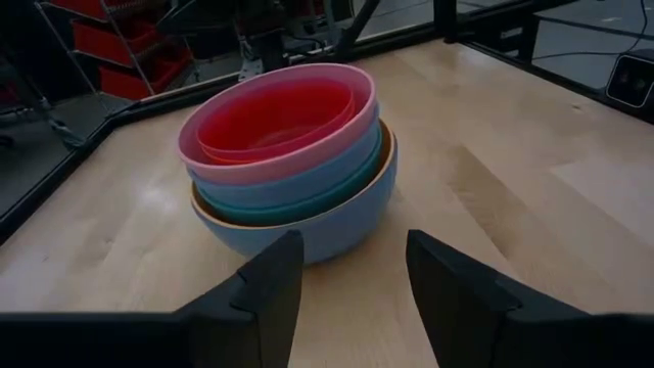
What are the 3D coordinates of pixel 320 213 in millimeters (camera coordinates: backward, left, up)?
(-205, 6, -16)

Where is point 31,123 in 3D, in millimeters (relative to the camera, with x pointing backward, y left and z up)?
(-3804, 3466, 745)

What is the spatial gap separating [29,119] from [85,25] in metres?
2.07

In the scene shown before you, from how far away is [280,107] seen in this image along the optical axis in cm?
30.4

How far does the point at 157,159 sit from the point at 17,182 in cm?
296.5

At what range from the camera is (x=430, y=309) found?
89 millimetres

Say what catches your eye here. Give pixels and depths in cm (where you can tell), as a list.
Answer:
- red bowl [281, 118]: 30.7 cm
- large pale blue bowl [337, 227]: 20.8 cm
- pale pink bowl [268, 156]

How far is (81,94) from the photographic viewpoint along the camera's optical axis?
13.069 ft

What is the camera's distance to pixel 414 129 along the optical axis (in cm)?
39.3

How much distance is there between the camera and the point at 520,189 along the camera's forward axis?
0.28 meters

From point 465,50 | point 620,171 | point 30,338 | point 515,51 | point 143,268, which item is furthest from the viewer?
point 515,51

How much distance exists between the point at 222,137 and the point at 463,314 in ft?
0.82

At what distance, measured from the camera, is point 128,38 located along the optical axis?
100.87 inches

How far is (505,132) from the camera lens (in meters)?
0.35

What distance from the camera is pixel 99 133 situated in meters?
0.64

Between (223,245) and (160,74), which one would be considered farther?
(160,74)

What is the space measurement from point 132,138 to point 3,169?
10.870 feet

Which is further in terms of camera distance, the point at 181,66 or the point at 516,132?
the point at 181,66
